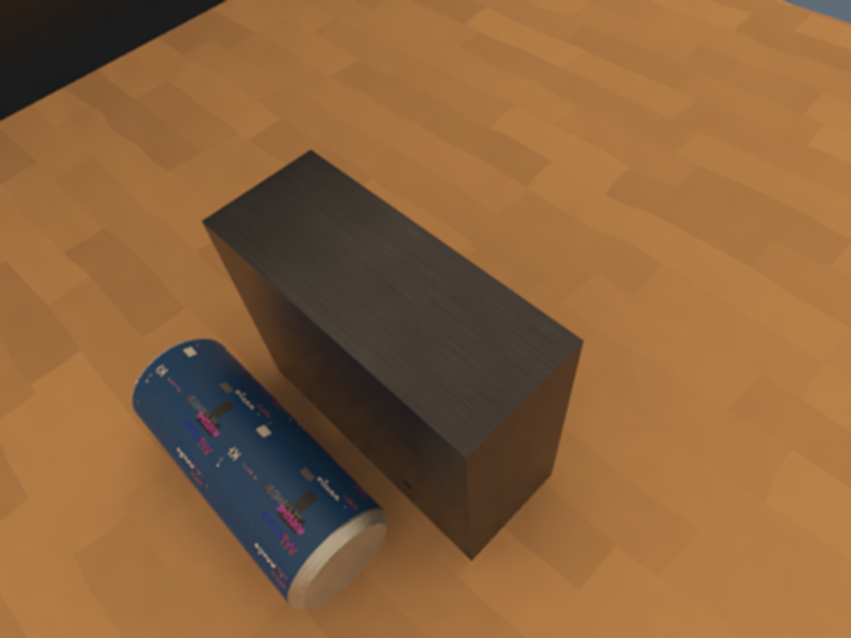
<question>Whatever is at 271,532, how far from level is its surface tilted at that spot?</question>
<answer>approximately 31°</answer>
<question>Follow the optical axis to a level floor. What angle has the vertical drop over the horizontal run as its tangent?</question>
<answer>approximately 55°</answer>
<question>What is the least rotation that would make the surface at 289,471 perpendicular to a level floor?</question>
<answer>approximately 75°</answer>
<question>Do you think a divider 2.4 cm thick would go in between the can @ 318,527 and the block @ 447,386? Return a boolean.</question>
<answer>false</answer>
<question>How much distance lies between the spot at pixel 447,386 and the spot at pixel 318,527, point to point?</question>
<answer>approximately 8.9 cm</answer>
